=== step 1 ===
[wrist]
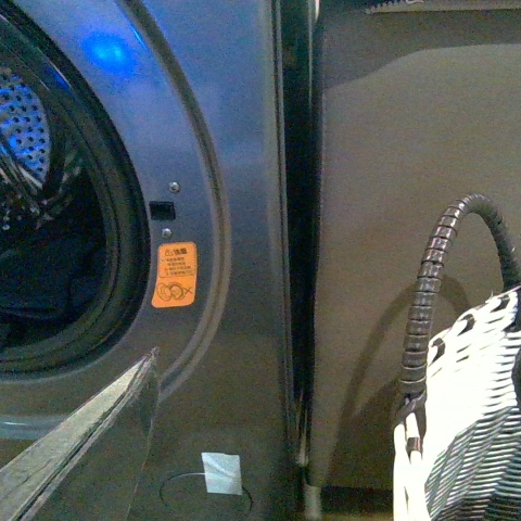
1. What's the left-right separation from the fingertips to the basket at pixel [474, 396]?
Right: 12.8 centimetres
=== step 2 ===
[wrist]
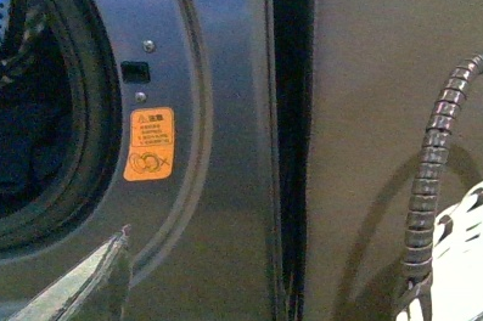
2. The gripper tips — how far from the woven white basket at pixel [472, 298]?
25.8 centimetres
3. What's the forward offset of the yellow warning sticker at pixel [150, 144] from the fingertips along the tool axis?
21.9 centimetres
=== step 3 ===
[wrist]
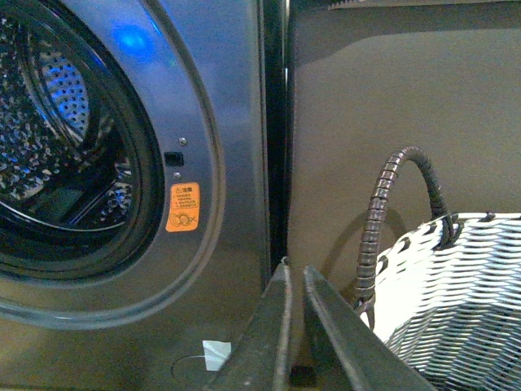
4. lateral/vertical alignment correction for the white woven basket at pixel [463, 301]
Right: 21.6 centimetres and down: 20.5 centimetres
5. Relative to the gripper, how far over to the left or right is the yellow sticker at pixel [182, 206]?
Left: 9.2 centimetres
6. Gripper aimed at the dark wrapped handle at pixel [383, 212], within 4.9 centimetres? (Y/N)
N
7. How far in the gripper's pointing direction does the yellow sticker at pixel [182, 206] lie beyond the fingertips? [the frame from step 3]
21.9 centimetres
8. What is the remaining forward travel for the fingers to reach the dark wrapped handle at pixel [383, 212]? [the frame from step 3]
9.3 centimetres
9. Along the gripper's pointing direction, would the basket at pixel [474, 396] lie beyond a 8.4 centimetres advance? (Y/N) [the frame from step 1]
Y
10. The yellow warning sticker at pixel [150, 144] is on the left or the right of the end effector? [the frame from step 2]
Left
